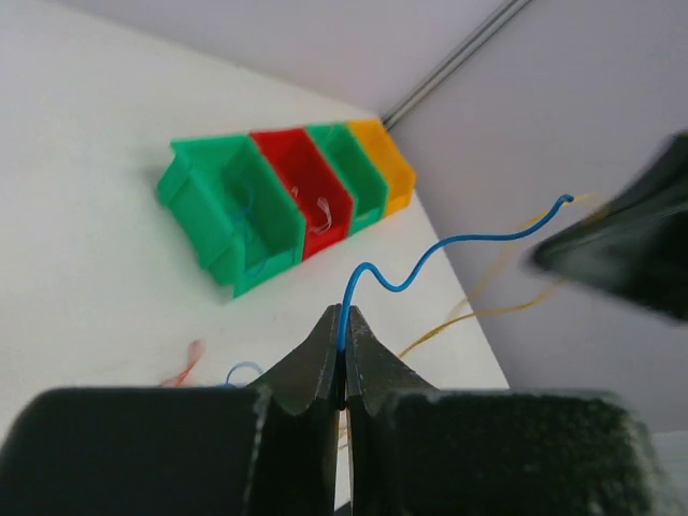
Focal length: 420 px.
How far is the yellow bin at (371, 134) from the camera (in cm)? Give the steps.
Physical size ≈ 18.0 cm
Edge pixels: (370, 120), (404, 207)
Size in pixels = sqrt((404 - 370)^2 + (207 - 120)^2) = 93 px
Distance from the camera = focal length * physical size / size in pixels = 420 * 18.0 / 93 = 81.3 cm
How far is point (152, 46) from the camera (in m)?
0.613
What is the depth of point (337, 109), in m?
0.906
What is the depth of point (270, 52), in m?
0.739
